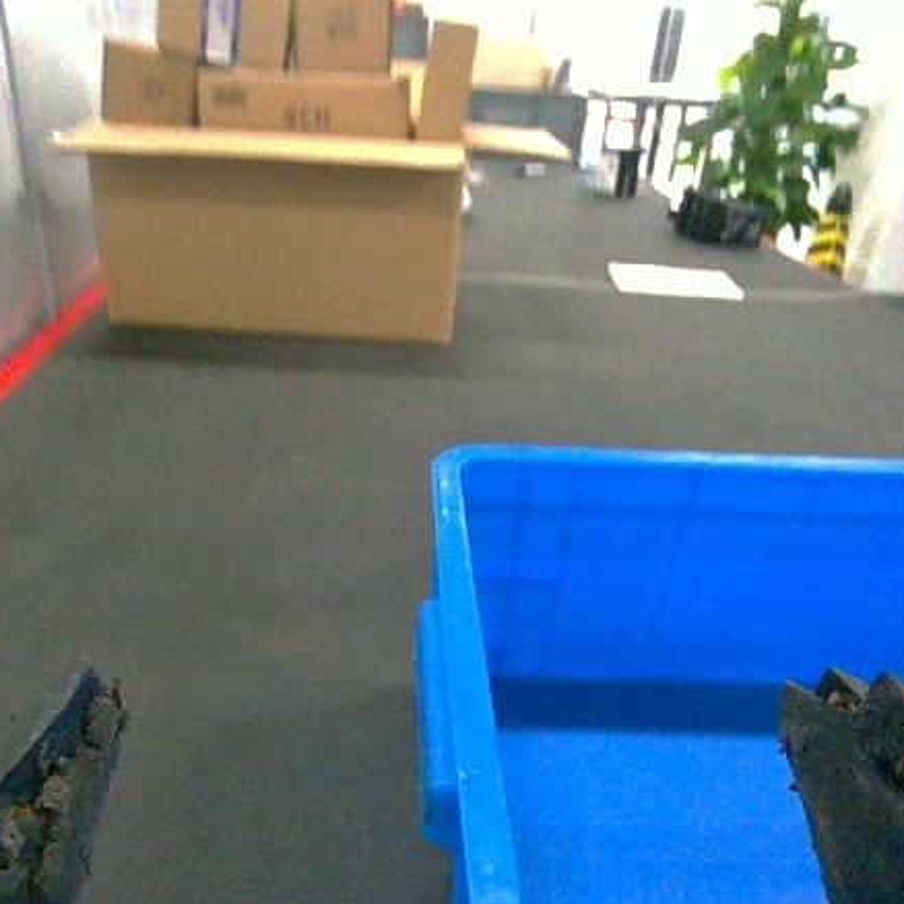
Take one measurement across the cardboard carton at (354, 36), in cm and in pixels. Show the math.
Actual size ≈ 12.0 cm
Opposite edges: (296, 36), (391, 36)
Apparent size = 391 - 296 = 95 px
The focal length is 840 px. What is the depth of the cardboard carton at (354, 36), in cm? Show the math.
Depth = focal length * actual size / apparent size = 840 * 12.0 / 95 = 106.1 cm
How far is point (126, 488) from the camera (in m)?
0.74
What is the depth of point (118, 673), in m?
0.53
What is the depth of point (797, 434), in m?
0.91
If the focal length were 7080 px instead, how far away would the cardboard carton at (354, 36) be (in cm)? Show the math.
Depth = focal length * actual size / apparent size = 7080 * 12.0 / 95 = 894.3 cm
